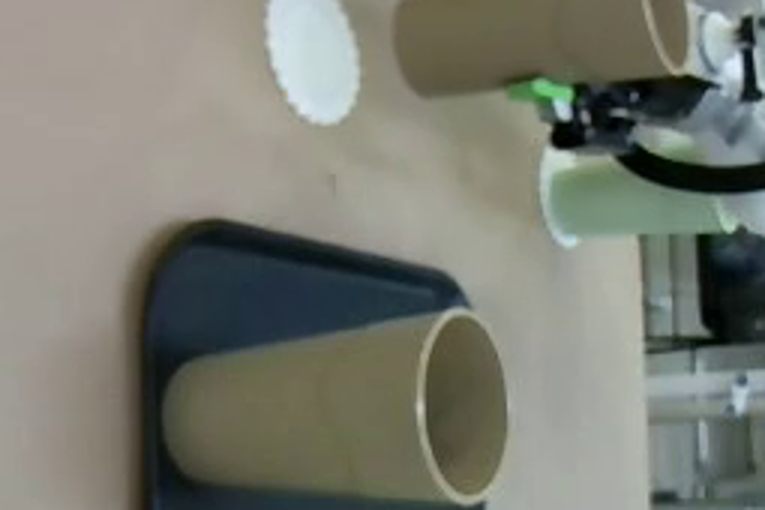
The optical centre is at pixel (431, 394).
Input: pos of the pale mint green tumbler relative to cam, x right, y down, z forward, in cm
Output: (14.0, -17.4, 94.0)
Input: I need the 3D location of the tan cup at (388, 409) in the camera's coordinate frame (x right, y down, z forward). What is it in cm?
Output: (-1.7, 0.6, 45.4)
